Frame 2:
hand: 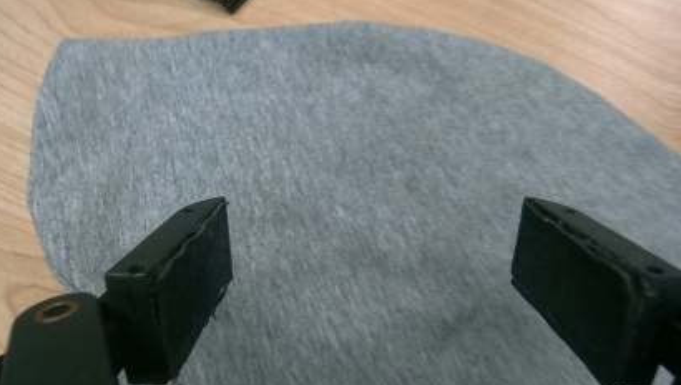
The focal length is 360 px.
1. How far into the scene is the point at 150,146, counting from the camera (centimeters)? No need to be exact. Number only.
13
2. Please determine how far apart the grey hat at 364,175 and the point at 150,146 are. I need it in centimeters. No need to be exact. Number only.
8
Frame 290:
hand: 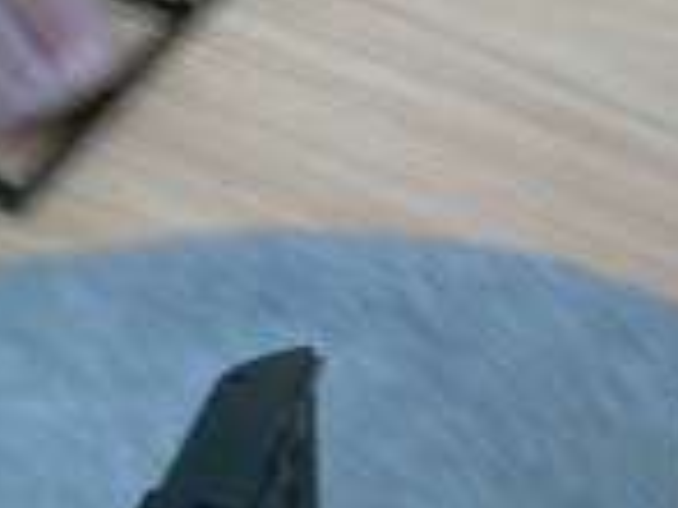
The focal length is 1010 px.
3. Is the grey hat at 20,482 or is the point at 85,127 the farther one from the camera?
point at 85,127
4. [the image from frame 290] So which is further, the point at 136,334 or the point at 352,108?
point at 352,108
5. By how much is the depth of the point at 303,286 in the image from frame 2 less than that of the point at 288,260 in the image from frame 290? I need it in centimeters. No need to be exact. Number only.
9
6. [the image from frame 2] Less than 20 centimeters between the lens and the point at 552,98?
Yes
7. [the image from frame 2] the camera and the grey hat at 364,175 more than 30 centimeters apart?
No
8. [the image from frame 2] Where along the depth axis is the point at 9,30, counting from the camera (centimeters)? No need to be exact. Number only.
15
